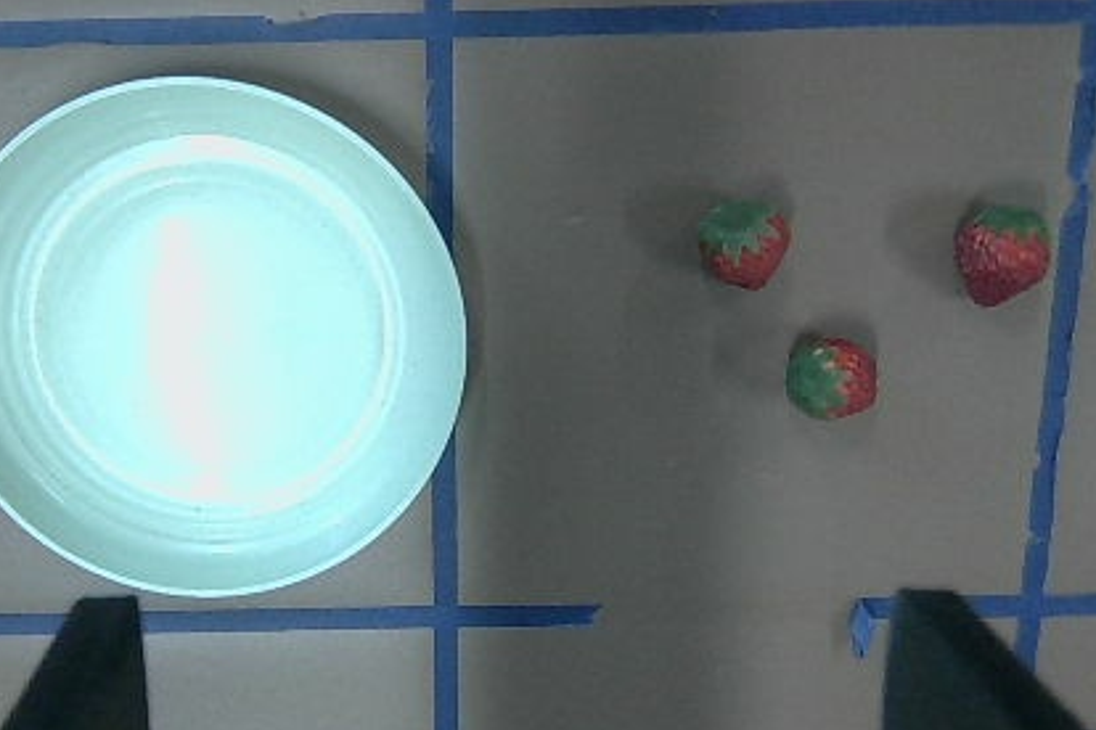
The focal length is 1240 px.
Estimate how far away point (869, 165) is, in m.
0.459
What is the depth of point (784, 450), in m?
0.487
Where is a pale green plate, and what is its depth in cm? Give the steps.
Pixel: (199, 321)
Edge pixels: (197, 80), (197, 593)
Size in the image = 593 − 80 = 513 px
True size ≈ 19.5 cm
Distance from the camera = focal length × true size / size in the image = 1240 × 19.5 / 513 = 47.1 cm
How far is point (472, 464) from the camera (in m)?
0.488
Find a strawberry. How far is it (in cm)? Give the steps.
Pixel: (999, 242)
Edge pixels: (1003, 207), (1003, 302)
Size in the image = 302 − 207 = 95 px
True size ≈ 3.4 cm
Distance from the camera = focal length × true size / size in the image = 1240 × 3.4 / 95 = 44.4 cm
